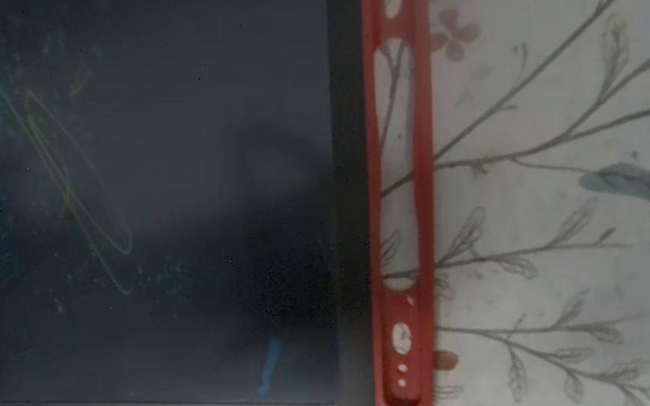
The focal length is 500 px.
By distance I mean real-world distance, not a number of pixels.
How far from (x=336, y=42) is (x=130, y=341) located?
0.098 metres

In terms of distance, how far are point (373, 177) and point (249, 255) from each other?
0.039 meters

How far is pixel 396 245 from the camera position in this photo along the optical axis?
0.460 ft

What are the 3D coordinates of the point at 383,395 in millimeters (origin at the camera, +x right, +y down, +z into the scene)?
(16, 50, 137)

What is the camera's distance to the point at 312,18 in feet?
0.460

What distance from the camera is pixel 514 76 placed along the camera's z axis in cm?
13.8

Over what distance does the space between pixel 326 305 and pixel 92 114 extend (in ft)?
0.277

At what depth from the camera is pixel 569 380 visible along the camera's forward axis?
0.445 ft

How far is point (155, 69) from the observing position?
0.472 ft

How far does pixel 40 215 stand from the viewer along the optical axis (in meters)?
0.146

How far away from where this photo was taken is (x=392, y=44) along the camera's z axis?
14.1 cm

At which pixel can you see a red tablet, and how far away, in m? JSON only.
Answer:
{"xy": [73, 160], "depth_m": 0.146}

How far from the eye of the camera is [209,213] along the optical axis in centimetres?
14.2

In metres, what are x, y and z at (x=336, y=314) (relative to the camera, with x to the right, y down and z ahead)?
(0.003, 0.029, 0.138)
